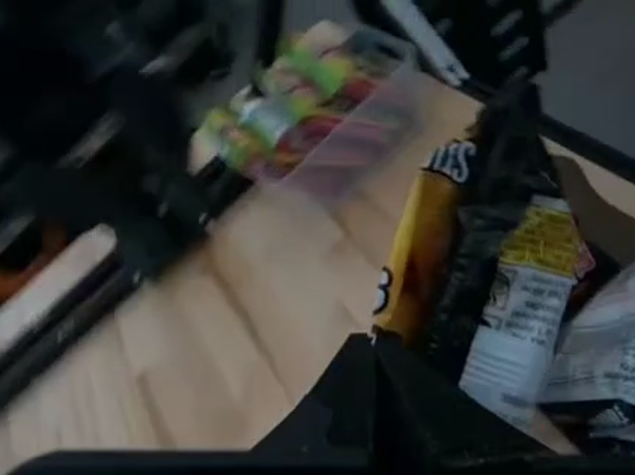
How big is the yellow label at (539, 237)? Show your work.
Physical size ~ 2.1 cm
Edge pixels: (513, 232), (579, 247)
Apparent size = sqrt((579 - 513)**2 + (247 - 232)**2) = 68 px
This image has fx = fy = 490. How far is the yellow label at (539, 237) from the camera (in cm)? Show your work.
Depth = focal length * physical size / apparent size = 490 * 2.1 / 68 = 15.1 cm
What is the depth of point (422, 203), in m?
0.136
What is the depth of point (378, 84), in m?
0.465
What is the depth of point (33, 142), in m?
0.247
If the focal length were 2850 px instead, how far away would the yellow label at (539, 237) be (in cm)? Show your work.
Depth = focal length * physical size / apparent size = 2850 * 2.1 / 68 = 88.0 cm
